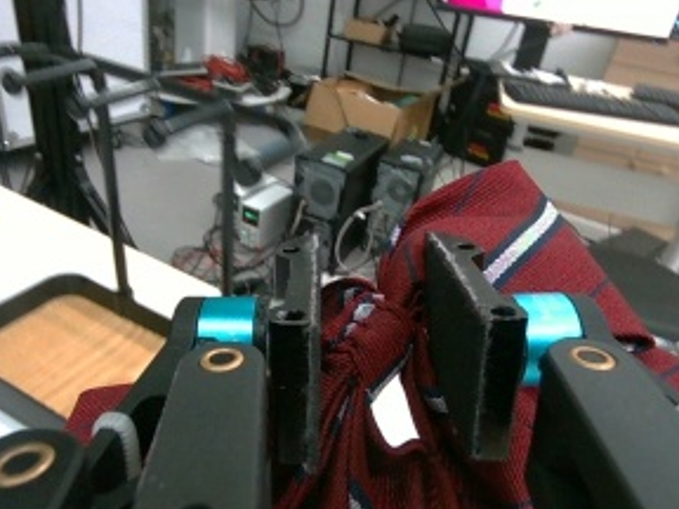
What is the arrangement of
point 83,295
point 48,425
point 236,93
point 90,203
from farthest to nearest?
1. point 236,93
2. point 90,203
3. point 83,295
4. point 48,425

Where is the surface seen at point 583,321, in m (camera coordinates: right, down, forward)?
(0.036, 0.010, 0.077)

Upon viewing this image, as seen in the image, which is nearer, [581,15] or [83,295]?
[83,295]

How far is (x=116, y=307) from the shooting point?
363 mm

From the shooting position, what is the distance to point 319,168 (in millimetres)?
1520

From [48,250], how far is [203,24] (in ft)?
8.890

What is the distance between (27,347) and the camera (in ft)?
1.064

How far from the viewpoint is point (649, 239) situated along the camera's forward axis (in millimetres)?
2200

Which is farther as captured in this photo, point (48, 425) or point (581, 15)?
point (581, 15)

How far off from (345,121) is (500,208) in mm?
2544

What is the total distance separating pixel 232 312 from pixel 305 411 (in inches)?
0.75

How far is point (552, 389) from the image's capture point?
6.3 cm

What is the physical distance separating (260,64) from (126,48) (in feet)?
3.833

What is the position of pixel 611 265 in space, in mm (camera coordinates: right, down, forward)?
(562, 22, 1076)

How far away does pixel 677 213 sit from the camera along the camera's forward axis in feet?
5.532

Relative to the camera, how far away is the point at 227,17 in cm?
288.0

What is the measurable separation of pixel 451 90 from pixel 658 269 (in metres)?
1.791

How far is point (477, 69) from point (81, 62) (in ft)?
8.565

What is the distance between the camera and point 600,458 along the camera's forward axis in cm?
5.0

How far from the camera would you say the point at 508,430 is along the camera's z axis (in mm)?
74

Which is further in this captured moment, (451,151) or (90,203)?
(451,151)

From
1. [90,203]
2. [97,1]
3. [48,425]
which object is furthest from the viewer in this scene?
[97,1]

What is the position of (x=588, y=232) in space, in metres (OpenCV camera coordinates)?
(1.095, -0.099, 2.297)
